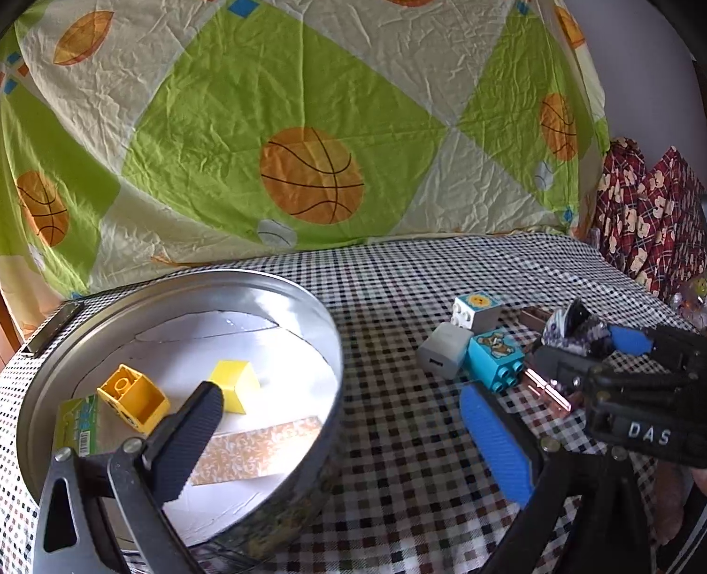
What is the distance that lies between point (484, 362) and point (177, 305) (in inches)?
11.87

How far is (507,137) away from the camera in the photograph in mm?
441

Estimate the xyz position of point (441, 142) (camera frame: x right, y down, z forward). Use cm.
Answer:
(15.0, -24.4, 42.6)

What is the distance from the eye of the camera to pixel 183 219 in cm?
39.8

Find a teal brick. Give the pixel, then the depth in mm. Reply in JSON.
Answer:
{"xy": [497, 359], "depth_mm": 191}

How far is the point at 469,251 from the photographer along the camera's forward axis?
0.464 meters

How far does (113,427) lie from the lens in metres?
0.146

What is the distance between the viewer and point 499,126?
0.429 metres

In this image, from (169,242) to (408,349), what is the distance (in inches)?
16.23

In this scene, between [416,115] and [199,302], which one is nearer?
[199,302]

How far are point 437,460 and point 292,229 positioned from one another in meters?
0.392

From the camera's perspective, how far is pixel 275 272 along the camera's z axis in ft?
1.365

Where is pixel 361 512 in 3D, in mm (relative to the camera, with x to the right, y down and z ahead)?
(6, 126, 125)

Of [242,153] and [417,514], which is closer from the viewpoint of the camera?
[417,514]

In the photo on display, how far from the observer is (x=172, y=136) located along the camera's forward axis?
0.316m

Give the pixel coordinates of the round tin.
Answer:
[330,357]

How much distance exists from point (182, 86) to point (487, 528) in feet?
1.848

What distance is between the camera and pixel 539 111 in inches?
16.72

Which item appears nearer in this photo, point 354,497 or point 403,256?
point 354,497

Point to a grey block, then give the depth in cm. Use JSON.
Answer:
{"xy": [445, 352], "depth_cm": 21.8}

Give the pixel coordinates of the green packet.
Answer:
[79, 425]
